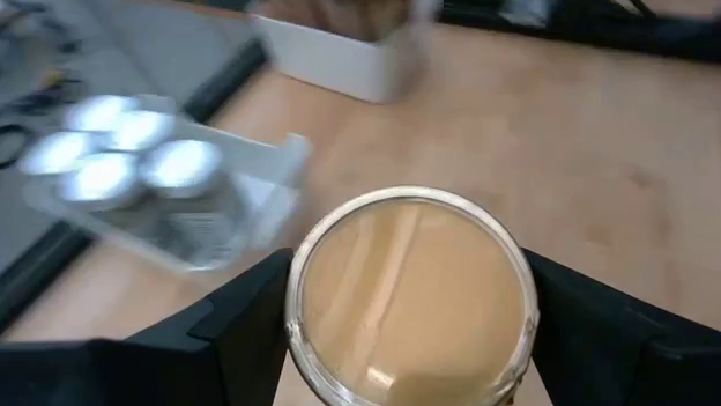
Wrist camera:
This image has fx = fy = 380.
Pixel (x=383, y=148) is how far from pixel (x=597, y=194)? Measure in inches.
8.5
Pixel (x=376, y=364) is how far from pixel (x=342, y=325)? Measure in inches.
0.4
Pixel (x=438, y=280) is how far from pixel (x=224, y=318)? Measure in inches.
1.8
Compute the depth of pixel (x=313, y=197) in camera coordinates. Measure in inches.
14.8
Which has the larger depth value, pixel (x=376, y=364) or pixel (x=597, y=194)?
pixel (x=597, y=194)
